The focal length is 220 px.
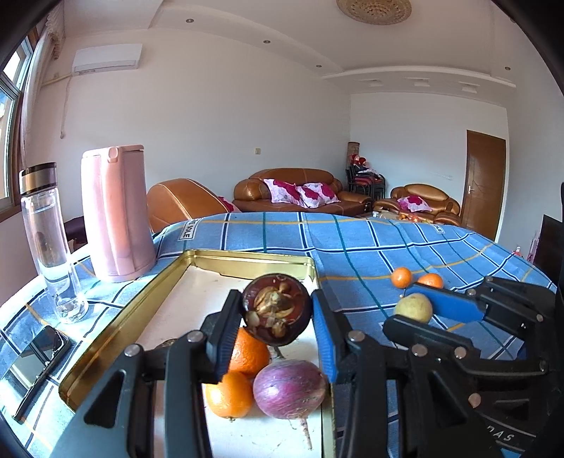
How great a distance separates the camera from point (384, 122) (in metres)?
3.537

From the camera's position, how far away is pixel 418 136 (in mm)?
3135

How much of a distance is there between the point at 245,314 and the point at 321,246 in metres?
0.325

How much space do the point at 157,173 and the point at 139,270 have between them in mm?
2186

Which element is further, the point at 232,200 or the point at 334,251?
the point at 232,200

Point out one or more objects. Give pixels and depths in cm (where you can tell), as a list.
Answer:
- black phone (38, 363)
- dark purple round mangosteen (276, 309): 10.2 cm
- dark lid (38, 178)
- shallow gold-coloured metal tray (246, 262): 32.0 cm
- tall pink plastic kettle (115, 211): 22.7 cm

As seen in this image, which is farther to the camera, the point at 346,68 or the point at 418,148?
the point at 418,148

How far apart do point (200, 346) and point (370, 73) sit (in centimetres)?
439.9

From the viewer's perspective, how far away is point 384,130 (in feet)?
11.781

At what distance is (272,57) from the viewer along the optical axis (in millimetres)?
2395

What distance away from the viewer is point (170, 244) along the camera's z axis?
402 mm

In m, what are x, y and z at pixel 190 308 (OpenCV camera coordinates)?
(-0.108, 0.086, 0.249)

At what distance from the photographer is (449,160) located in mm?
2818

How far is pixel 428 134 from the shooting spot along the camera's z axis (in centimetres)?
297.7

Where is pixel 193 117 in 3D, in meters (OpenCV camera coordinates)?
(-0.960, -1.451, 2.090)

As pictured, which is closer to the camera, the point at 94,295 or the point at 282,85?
the point at 94,295

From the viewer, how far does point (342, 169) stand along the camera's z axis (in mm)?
4248

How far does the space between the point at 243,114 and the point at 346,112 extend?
2.656m
